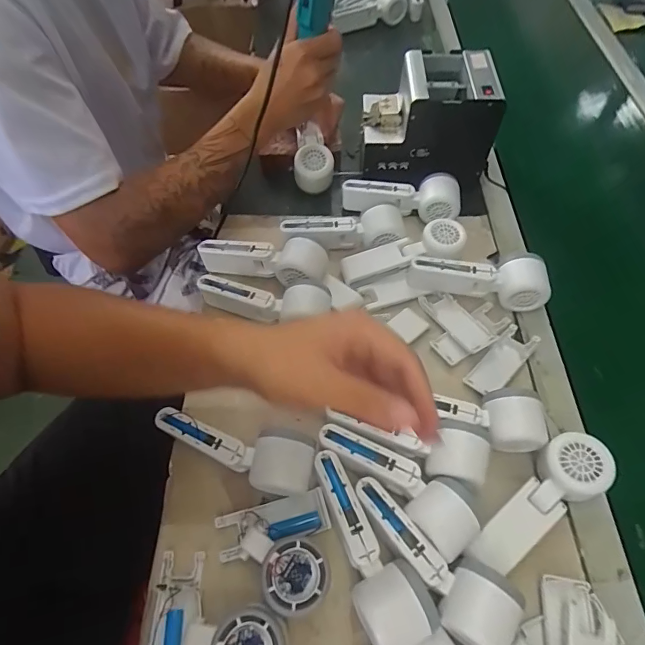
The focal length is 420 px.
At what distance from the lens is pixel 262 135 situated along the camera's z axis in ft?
1.78

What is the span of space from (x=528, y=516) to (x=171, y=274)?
2.151ft

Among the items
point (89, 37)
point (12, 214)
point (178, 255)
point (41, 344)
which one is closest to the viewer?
point (41, 344)

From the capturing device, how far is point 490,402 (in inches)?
17.42

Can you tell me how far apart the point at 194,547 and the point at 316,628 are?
132 mm

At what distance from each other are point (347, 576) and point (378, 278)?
344 millimetres

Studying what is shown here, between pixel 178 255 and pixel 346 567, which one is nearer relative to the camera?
pixel 346 567

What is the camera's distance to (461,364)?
1.668 feet

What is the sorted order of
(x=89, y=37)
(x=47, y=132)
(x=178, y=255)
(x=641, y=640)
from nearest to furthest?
1. (x=641, y=640)
2. (x=47, y=132)
3. (x=89, y=37)
4. (x=178, y=255)

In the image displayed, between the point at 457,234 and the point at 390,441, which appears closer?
the point at 390,441

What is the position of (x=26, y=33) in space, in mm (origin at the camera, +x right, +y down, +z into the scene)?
(-291, -284, 415)

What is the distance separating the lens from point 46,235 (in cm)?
65.1

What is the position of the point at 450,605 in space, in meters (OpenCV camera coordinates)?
(0.107, 0.238, 0.355)

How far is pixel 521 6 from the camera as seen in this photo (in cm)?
128.1

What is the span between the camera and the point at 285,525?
401mm

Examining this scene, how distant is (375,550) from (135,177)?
47.8cm

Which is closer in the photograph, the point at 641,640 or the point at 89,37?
the point at 641,640

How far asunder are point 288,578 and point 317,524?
0.06 metres

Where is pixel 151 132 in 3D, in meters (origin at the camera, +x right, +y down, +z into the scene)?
(-0.292, -0.324, 0.719)

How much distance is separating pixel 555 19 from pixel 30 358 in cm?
165.0

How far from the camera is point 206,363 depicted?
311 mm

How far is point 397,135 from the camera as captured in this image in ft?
1.99

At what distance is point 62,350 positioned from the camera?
32.2 centimetres
